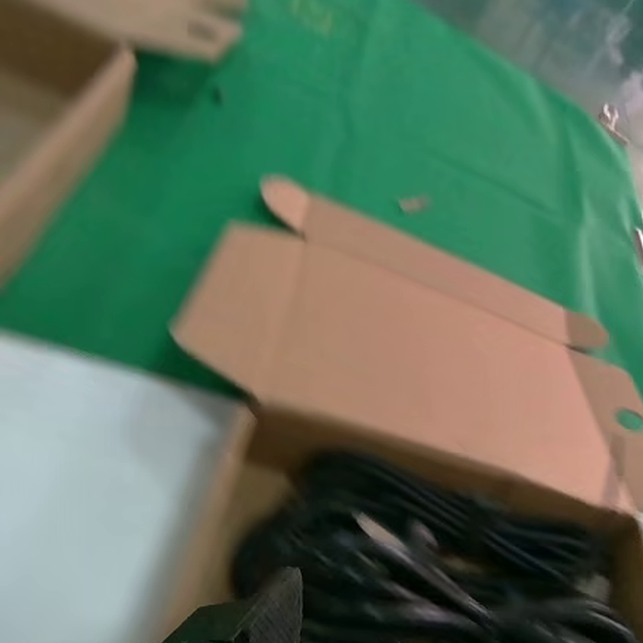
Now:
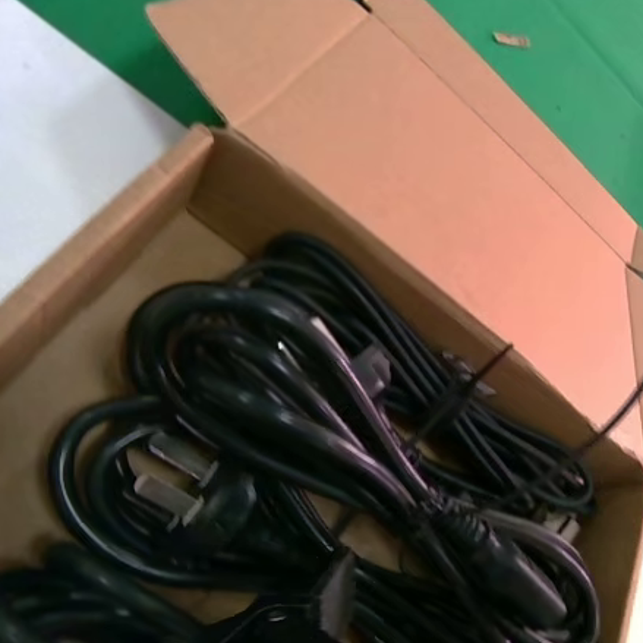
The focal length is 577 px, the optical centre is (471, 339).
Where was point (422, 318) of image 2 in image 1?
[433, 471]
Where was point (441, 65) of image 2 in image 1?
[371, 253]
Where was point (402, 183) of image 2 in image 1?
[382, 374]
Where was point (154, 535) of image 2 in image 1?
out of view
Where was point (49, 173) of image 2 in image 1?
[134, 473]
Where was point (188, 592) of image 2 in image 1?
out of view
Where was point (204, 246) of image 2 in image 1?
[256, 480]
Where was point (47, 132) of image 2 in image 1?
[123, 443]
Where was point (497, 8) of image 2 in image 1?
[395, 184]
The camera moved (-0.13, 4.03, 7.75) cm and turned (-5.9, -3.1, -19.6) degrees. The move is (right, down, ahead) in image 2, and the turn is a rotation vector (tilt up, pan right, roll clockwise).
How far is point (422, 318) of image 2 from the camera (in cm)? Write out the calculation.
Same point in image 1: (433, 471)
Lens distortion: small
With the camera's turn undone = (433, 471) rotated by (5.9, 3.1, 19.6) degrees = (433, 396)
Disparity in y = 396 - 318 = 78 px
Pixels from centre = 396 - 339 = 57 px
Depth = (focal length · move down - pixels from centre · move ahead) / disparity = (577 · 4.03 - 57 · 7.75) / 78 = (2325.31 - 441.75) / 78 = 1883.56 / 78 = 24.1 cm
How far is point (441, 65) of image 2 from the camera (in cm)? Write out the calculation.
Same point in image 1: (371, 253)
Lens distortion: small
With the camera's turn undone = (371, 253) rotated by (5.9, 3.1, 19.6) degrees = (446, 169)
Disparity in y = 169 - 65 = 104 px
Pixels from centre = 169 - 339 = -170 px
Depth = (focal length · move down - pixels from centre · move ahead) / disparity = (577 · 4.03 - (-170) · 7.75) / 104 = (2325.31 - (-1317.5)) / 104 = 3642.81 / 104 = 35.0 cm
